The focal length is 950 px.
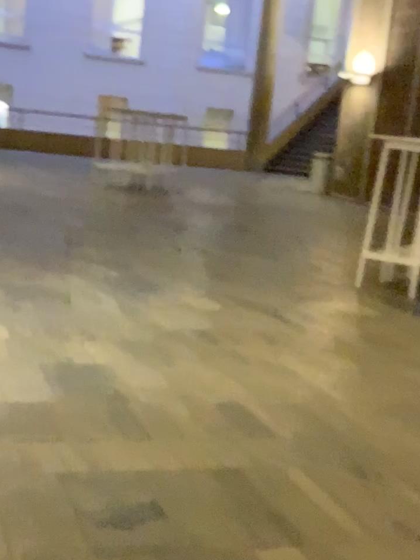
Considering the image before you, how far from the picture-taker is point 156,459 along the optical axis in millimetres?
3329

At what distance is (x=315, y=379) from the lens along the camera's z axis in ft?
15.1

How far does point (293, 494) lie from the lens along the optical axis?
3157 mm

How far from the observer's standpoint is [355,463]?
3.53 meters

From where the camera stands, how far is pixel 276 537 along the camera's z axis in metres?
2.80

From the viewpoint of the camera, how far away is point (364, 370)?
487 centimetres

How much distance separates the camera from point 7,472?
3.05 m
